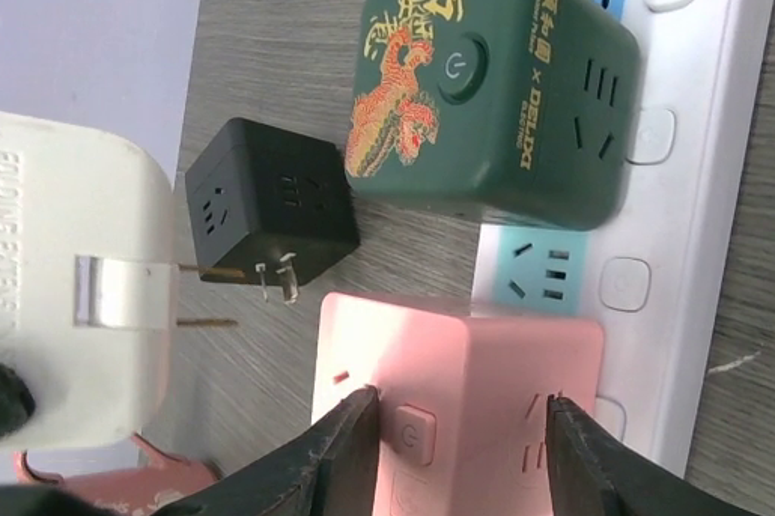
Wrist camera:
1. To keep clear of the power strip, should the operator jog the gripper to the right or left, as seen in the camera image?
Left.
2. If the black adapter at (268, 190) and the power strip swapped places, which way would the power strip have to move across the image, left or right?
Left.
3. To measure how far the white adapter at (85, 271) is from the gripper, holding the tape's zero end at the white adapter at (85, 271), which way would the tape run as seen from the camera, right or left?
Right.
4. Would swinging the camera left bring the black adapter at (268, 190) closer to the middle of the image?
Yes.
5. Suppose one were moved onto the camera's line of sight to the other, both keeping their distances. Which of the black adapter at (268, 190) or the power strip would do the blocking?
The power strip.
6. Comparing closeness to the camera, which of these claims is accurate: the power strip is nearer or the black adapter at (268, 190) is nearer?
The power strip is nearer.
